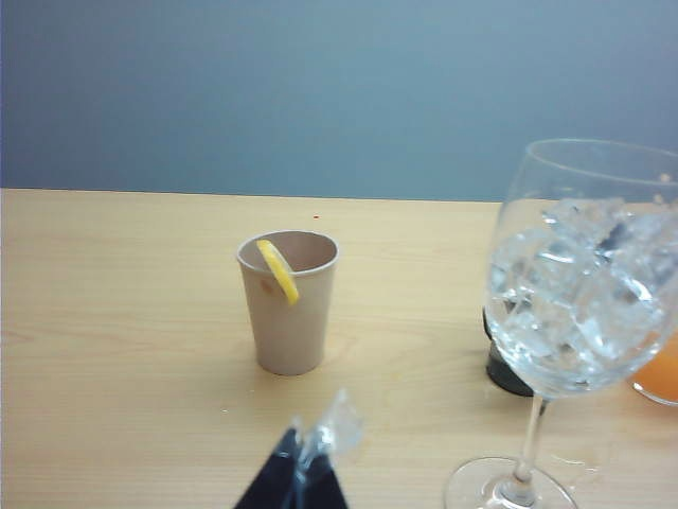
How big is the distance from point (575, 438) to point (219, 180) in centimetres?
59.2

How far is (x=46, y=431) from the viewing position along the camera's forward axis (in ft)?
1.022

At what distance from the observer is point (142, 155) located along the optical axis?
2.349 feet

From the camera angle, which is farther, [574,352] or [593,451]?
[593,451]

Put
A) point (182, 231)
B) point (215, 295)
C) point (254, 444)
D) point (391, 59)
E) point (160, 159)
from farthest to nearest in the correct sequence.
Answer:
point (160, 159), point (391, 59), point (182, 231), point (215, 295), point (254, 444)

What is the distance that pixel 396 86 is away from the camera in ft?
2.247

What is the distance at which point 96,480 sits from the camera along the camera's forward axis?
0.280 m

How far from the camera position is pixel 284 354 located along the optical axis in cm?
35.8

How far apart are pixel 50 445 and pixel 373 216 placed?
18.86 inches

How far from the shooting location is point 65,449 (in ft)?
0.984

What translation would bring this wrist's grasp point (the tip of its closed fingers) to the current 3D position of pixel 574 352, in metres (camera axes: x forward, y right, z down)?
(0.092, 0.097, 0.000)

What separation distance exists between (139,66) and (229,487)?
587mm

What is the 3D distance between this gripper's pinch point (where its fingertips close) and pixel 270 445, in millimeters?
232

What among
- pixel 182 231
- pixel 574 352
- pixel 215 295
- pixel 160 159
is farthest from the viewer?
pixel 160 159

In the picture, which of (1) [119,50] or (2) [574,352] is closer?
(2) [574,352]

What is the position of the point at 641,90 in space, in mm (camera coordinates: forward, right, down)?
(702, 427, -240)

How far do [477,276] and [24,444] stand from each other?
1.402ft

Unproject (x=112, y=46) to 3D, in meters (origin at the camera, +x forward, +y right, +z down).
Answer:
(0.646, -0.315, -0.280)

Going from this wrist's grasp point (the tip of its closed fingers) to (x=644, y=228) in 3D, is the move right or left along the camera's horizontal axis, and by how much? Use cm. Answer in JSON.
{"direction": "right", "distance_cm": 11.1}

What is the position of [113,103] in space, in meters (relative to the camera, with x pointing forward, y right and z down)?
(0.680, -0.329, -0.214)

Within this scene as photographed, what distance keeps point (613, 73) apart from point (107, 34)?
2.296 ft

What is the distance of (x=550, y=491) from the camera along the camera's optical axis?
28.4cm

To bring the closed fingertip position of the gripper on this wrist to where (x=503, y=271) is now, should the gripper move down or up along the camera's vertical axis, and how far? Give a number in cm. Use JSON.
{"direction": "up", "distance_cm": 3.1}

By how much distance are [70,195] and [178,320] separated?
16.33 inches

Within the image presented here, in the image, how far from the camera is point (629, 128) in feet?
2.386

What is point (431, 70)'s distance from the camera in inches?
26.64

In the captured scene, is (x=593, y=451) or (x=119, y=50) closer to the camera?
(x=593, y=451)
